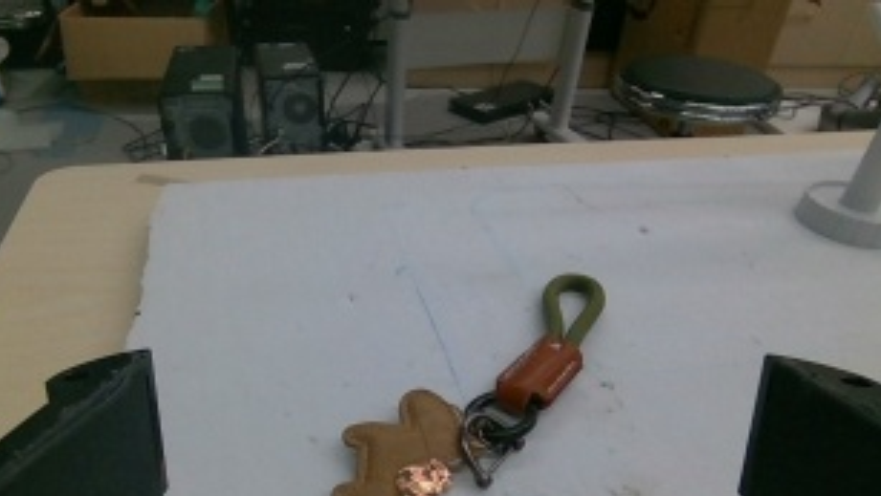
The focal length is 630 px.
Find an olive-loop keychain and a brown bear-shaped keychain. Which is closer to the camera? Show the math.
Olive-loop keychain: pixel (503, 411), depth ~ 24.0 cm
Brown bear-shaped keychain: pixel (417, 442), depth ~ 21.8 cm
Compare the depths: 21.8 < 24.0
Closer: brown bear-shaped keychain
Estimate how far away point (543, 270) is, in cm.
32.0
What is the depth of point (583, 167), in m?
0.425
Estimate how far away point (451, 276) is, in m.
0.312
